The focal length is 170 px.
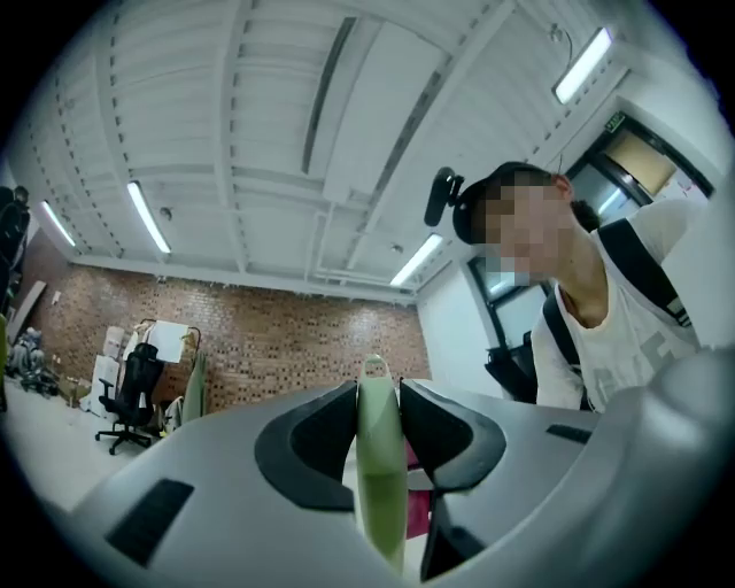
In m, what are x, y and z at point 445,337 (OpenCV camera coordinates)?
(1.266, 0.768, 2.968)

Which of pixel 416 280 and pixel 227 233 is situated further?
pixel 416 280

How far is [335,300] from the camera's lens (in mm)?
3108

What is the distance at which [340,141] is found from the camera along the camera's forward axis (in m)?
1.173

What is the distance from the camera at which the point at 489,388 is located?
202.7cm

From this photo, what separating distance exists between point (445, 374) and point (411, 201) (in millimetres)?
2866

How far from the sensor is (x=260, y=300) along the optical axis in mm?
2520

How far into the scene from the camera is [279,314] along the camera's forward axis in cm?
255.6

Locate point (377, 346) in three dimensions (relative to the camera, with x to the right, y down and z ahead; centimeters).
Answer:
(4.4, 90.9, 298.0)

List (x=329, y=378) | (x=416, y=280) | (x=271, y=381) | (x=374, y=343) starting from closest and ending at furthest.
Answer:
(x=271, y=381) → (x=329, y=378) → (x=374, y=343) → (x=416, y=280)

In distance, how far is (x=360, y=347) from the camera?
2844mm

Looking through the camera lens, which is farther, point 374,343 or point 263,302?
point 374,343

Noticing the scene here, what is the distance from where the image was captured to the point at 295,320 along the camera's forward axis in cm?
261.8

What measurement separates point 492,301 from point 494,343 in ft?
2.211

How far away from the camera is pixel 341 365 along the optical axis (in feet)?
8.438

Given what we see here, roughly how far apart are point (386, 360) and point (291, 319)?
173.2 cm

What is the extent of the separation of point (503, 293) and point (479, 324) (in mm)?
604
